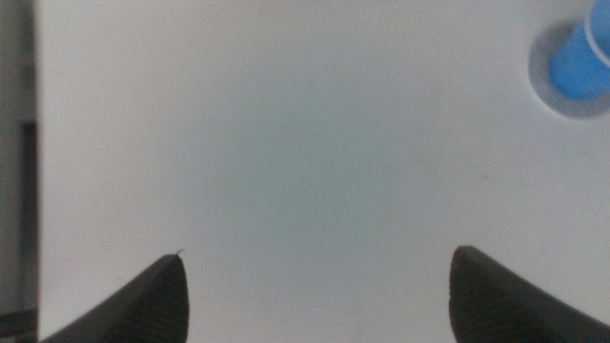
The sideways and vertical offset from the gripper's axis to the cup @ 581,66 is 22 cm to the right and 2 cm up.
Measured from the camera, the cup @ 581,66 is 35 cm away.
